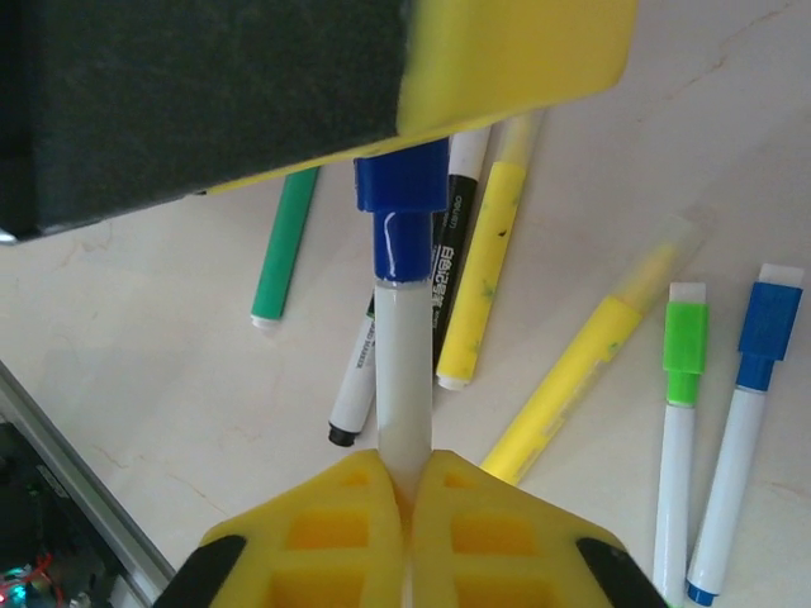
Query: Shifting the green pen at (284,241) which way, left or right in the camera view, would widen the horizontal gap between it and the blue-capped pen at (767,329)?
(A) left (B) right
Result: A
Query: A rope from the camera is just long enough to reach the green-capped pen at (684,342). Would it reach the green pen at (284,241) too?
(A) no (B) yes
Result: A
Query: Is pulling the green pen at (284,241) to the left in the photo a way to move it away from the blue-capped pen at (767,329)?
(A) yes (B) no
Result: A
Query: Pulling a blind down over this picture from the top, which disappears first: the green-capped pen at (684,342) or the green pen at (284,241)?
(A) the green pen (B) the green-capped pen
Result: A
